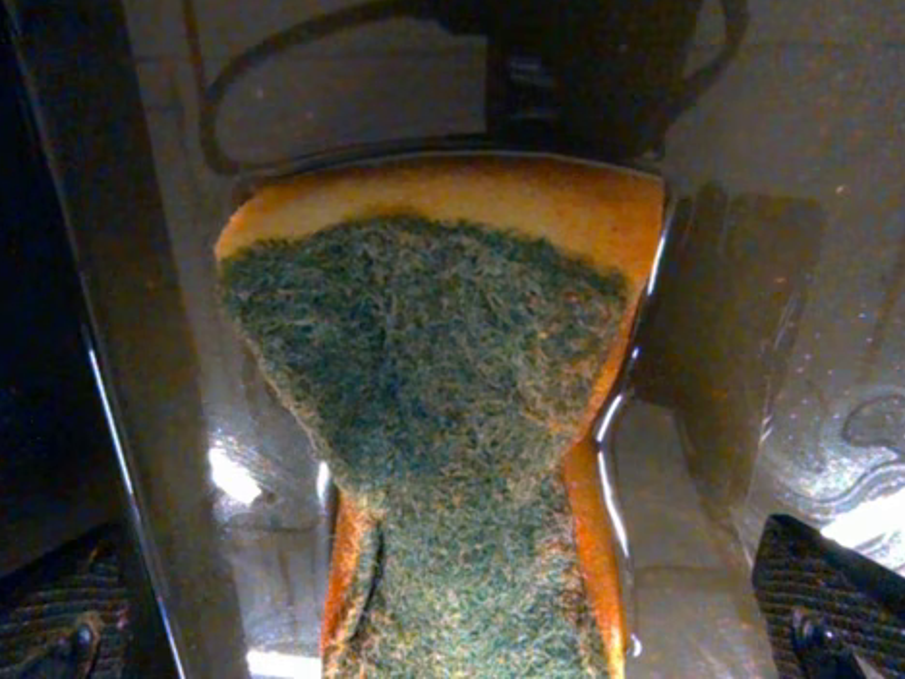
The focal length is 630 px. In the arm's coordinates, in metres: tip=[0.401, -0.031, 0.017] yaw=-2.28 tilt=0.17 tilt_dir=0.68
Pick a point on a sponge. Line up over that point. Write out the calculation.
Sponge: pixel (449, 409)
Where the gripper would land: (441, 552)
Gap right in the image ≈ 0.001 m
Gap up in the image ≈ 0.025 m
Image right, in the arm's axes = (cos(yaw), sin(yaw)) = (cos(-2.28), sin(-2.28)) = (-0.651, -0.759)
Image up, in the arm's axes = (-sin(yaw), cos(yaw)) = (0.759, -0.651)
Move = gap right * image right + gap up * image up = 0.001 * (-0.651, -0.759) + 0.025 * (0.759, -0.651) = (0.018, -0.017) m
Goal = tip + move = (0.401, -0.031) + (0.018, -0.017) = (0.419, -0.048) m
Length of the move = sqrt(0.018^2 + (-0.017)^2) = 0.025 m
Lined up already (within 0.02 m)? 0.025 >= 0.02, so no
